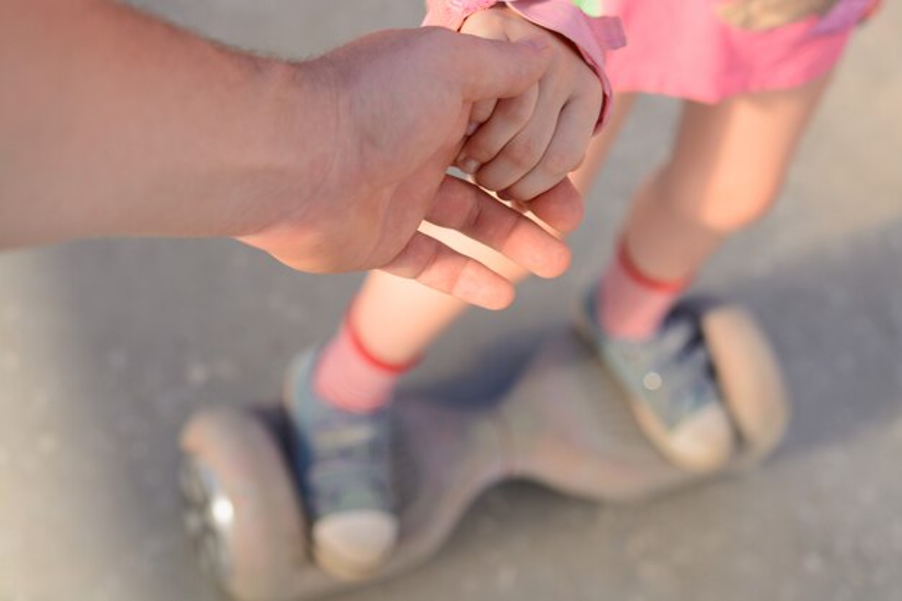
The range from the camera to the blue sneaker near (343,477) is 113 cm.
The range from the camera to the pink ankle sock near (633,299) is 119 cm.
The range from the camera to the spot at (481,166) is 86 cm.
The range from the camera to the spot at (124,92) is 74 cm.
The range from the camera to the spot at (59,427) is 120 cm.
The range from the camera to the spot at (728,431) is 121 cm.
